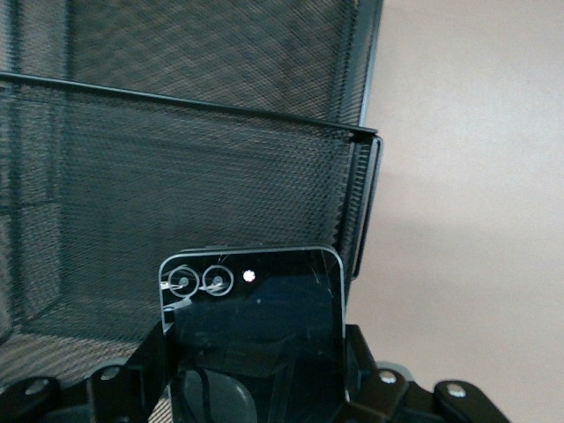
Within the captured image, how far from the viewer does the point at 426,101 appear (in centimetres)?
33.2

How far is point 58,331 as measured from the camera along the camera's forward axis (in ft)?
0.96

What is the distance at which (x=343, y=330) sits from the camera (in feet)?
0.46

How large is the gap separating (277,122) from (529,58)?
30.1 cm

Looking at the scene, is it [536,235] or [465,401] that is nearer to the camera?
[465,401]

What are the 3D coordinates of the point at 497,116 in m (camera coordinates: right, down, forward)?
(0.214, -0.096, 0.339)

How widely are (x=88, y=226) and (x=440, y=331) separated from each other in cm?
38.6

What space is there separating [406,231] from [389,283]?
2.33 inches

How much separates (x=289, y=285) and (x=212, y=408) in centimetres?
6.3

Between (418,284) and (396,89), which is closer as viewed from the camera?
(396,89)

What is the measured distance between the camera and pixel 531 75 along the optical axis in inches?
13.12

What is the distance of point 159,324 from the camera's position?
14.9 cm

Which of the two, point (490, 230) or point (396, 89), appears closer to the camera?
point (396, 89)

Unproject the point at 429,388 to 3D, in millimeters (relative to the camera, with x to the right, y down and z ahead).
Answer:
(170, 205, 394)

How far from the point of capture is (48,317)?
0.31 m

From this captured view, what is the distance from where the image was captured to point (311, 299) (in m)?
0.14

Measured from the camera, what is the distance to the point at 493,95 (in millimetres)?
335
